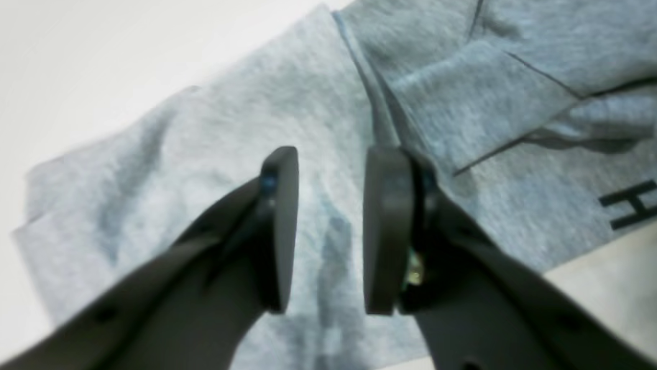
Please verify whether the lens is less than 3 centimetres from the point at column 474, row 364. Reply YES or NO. NO
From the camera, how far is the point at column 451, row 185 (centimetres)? Approx. 21.6 centimetres
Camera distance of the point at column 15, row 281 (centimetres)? Approx. 22.3 centimetres
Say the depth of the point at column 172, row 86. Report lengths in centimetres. Approx. 22.5 centimetres
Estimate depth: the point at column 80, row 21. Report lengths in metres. Approx. 0.231 metres
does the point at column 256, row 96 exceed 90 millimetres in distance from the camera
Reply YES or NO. YES
